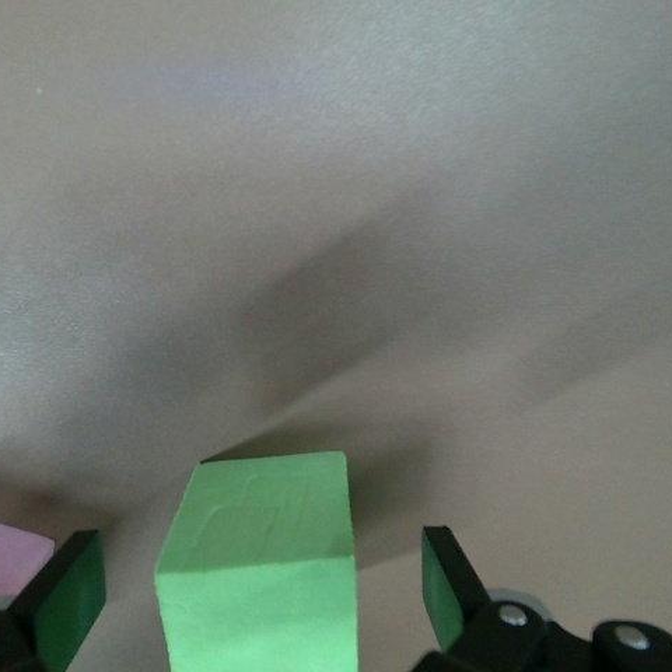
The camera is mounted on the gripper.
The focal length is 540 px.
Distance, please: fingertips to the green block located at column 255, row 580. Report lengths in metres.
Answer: 0.014 metres
